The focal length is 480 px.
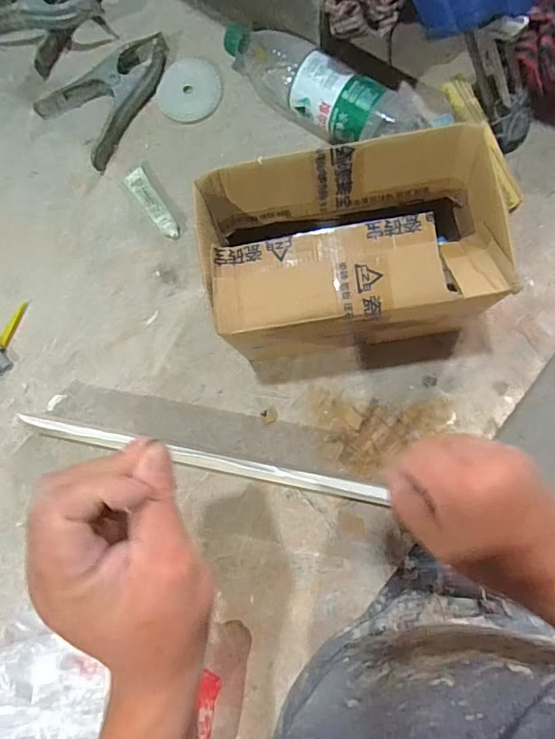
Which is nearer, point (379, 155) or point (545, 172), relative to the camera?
point (379, 155)

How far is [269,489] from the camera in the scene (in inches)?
19.99

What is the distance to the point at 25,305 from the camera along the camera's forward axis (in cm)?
55.0

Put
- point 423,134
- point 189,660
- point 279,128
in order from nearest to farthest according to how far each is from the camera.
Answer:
1. point 189,660
2. point 423,134
3. point 279,128

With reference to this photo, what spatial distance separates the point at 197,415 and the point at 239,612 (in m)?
0.207

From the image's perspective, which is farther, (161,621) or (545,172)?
(545,172)

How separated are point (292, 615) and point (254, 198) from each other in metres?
0.405

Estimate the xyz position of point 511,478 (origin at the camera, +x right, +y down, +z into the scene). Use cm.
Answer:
(13.7, 6.4, 28.5)

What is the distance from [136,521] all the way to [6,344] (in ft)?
1.314

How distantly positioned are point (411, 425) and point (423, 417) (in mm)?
14

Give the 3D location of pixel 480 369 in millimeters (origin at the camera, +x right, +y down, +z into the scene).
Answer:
(210, 0, 500)

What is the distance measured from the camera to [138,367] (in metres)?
0.534

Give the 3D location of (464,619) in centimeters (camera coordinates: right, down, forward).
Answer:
(16.7, 22.3, 43.1)

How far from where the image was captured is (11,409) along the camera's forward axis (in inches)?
21.32

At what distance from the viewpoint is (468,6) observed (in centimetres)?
40.7

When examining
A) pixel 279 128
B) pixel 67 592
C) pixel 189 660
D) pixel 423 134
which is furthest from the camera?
pixel 279 128

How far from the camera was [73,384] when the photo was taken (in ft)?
1.777

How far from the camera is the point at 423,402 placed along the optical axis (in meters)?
0.506

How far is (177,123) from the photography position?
22.02 inches

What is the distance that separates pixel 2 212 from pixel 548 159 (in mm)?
614

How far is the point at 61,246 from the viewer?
0.555 metres

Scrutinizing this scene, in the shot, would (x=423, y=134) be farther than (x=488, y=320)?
No

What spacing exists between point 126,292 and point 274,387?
0.199m
